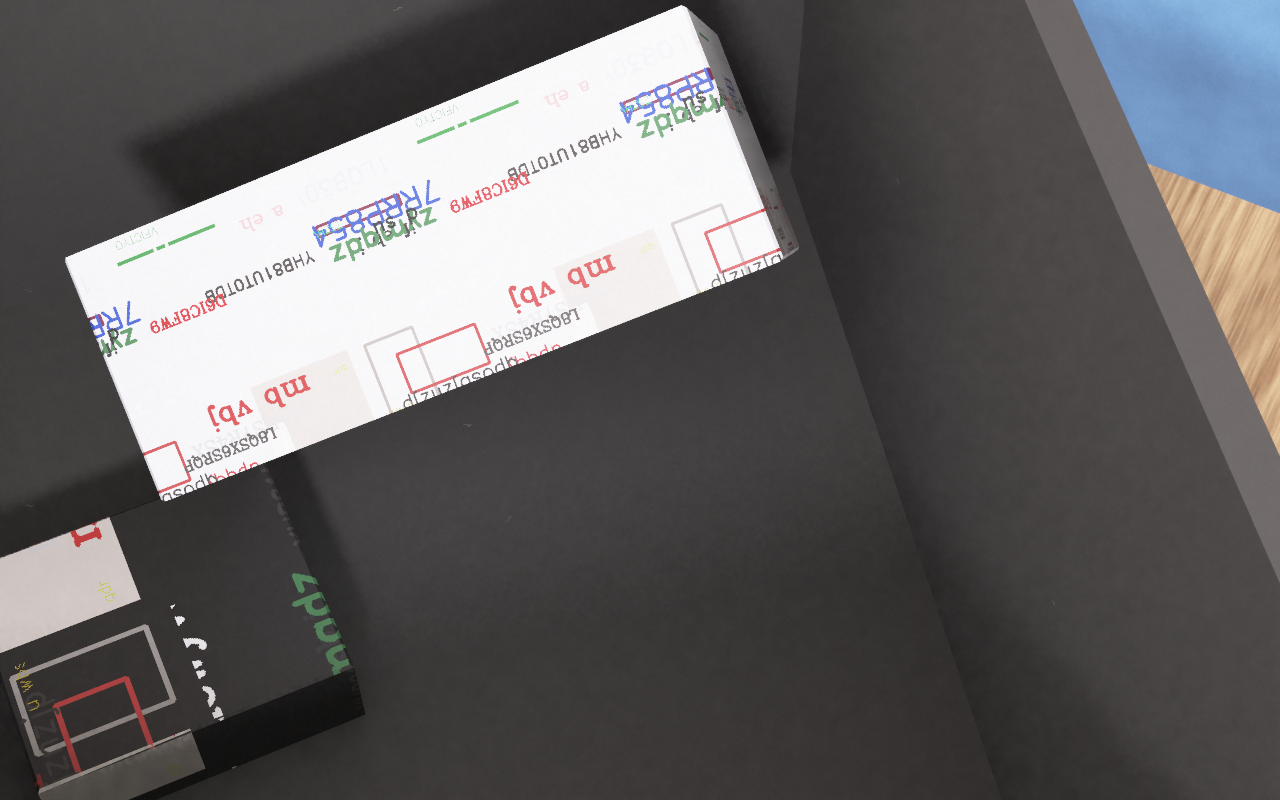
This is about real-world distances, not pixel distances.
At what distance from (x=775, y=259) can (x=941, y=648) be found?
150 millimetres

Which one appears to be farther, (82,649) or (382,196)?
(82,649)

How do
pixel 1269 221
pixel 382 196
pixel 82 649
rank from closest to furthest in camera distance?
1. pixel 382 196
2. pixel 82 649
3. pixel 1269 221

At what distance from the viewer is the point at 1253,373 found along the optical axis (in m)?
0.665

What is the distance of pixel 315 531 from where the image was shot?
24.87 inches

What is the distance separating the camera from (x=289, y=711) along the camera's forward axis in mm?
579

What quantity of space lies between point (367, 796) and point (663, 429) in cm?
13.9

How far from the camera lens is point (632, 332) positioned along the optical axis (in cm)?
67.0

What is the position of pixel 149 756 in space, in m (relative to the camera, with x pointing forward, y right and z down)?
(0.566, -0.124, 0.090)

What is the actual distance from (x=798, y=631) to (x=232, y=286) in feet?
0.616

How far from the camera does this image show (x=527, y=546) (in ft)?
2.063

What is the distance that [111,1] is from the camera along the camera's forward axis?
0.585 m

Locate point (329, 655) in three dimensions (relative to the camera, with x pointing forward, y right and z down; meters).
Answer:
(0.577, -0.080, 0.066)

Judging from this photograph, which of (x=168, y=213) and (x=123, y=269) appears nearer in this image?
(x=123, y=269)

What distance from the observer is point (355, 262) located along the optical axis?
0.522m

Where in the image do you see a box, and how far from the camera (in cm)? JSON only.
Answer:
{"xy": [434, 252], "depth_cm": 52.0}

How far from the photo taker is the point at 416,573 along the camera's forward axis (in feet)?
2.047

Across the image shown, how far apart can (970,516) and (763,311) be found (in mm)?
132
